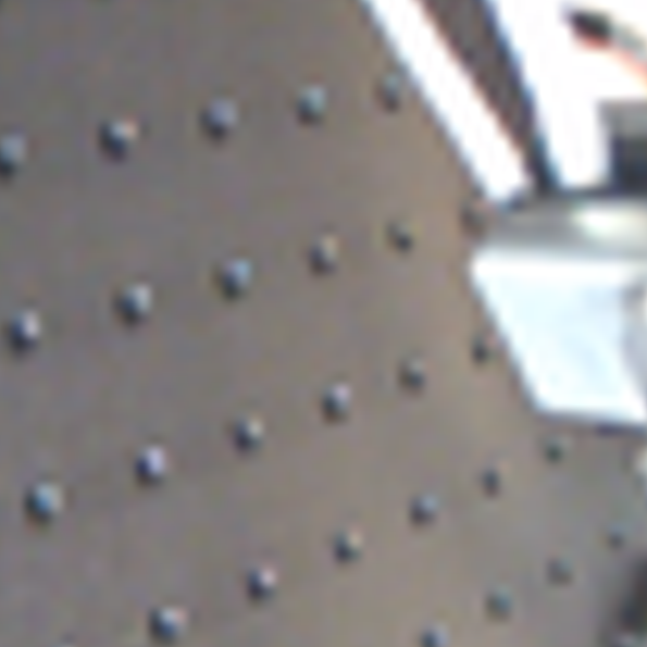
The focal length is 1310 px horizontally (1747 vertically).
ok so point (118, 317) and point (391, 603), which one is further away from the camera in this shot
Farther: point (391, 603)
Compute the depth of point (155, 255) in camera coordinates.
Estimated at 26 centimetres.
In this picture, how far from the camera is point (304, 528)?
I'd estimate 29 centimetres.
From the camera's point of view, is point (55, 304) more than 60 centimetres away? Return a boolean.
false
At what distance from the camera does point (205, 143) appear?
Depth: 26 centimetres.
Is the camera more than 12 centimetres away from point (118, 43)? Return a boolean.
true
